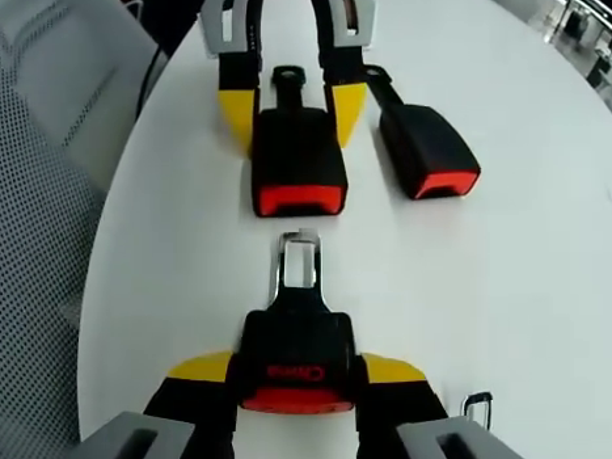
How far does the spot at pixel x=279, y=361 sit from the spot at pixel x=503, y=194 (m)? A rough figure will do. Just about 0.21 m.
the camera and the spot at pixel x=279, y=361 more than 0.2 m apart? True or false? false
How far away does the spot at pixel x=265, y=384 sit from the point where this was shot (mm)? Approximately 100 mm.
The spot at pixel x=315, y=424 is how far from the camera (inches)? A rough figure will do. The camera is 5 in from the spot at pixel x=315, y=424.
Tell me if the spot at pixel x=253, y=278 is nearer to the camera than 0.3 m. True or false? true
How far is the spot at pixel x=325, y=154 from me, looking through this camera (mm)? 153 mm from the camera.
